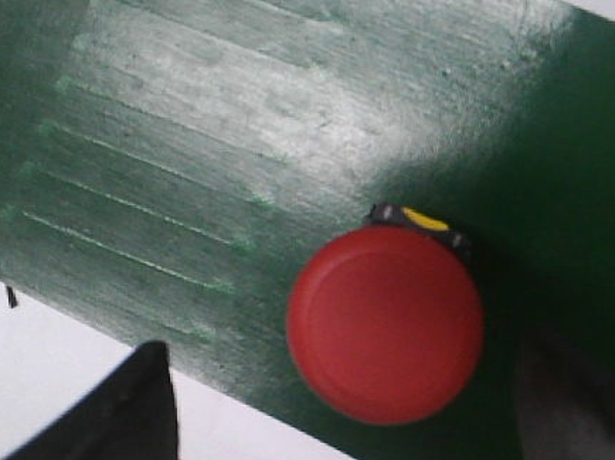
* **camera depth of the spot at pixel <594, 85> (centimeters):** 19
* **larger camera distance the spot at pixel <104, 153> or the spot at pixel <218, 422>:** spot at pixel <218, 422>
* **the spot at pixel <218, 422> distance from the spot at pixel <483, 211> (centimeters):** 15
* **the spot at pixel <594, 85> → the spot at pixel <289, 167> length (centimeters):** 9
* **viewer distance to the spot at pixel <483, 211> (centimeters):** 20
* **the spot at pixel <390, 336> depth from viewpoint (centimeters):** 13
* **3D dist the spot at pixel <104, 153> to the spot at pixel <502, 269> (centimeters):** 13
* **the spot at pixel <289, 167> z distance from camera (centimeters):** 21
